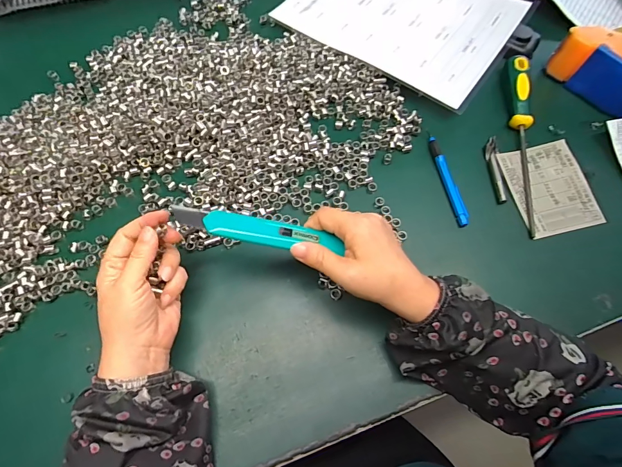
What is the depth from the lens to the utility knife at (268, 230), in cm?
30.7
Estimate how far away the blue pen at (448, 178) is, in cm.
41.8
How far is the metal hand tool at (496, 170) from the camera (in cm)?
42.7
